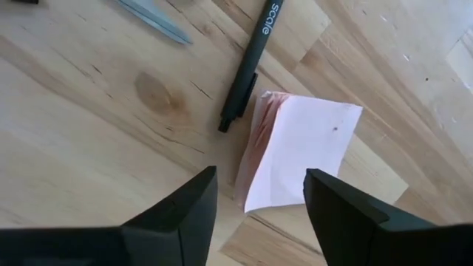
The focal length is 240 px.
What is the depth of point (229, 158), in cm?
16.4
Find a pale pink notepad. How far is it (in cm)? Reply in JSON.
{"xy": [303, 125], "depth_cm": 14.7}
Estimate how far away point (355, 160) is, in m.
0.184
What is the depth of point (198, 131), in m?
0.155
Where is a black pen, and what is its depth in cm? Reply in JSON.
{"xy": [245, 77], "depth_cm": 14.6}
